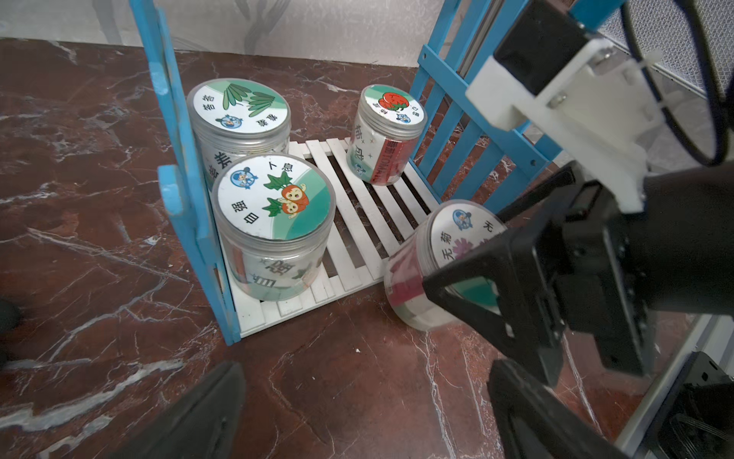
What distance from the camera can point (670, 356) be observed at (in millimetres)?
342

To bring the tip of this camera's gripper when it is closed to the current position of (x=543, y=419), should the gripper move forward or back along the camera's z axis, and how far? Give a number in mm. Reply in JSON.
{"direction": "back", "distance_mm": 28}

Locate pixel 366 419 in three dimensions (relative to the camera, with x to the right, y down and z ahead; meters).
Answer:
(0.001, 0.148, 0.212)

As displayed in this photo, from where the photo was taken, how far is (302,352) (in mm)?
227

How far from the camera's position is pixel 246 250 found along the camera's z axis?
16.7 centimetres

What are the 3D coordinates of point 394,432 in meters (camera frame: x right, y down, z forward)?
(0.024, 0.158, 0.212)

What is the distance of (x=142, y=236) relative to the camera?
24.5 centimetres

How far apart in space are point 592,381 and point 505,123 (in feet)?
1.064

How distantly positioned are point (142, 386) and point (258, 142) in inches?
7.53

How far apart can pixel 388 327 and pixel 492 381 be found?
174mm

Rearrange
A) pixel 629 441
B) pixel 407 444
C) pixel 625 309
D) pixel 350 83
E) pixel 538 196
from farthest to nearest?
pixel 350 83, pixel 629 441, pixel 407 444, pixel 538 196, pixel 625 309

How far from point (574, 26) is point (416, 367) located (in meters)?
0.248

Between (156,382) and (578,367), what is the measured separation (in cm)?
41.6

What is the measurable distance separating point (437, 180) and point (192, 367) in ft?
1.085

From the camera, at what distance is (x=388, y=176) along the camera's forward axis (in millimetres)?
343

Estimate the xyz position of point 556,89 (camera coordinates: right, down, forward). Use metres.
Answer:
(0.082, -0.056, 0.110)

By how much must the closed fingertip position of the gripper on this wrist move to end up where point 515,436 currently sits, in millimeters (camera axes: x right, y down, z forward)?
(48, 11, -14)

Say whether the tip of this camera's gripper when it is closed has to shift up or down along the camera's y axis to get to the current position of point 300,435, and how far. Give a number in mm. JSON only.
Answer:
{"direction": "down", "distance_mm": 96}

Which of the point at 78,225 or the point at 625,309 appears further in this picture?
the point at 78,225

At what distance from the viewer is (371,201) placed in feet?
1.080

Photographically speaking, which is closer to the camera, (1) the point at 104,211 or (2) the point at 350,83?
(1) the point at 104,211

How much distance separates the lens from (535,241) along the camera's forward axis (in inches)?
4.04

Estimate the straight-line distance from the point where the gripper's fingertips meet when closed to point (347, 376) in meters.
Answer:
0.149

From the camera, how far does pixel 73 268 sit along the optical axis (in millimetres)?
215

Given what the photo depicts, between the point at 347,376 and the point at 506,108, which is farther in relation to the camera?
the point at 347,376

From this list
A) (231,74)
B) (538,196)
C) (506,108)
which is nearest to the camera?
(506,108)

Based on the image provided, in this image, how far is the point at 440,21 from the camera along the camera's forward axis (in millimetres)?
311
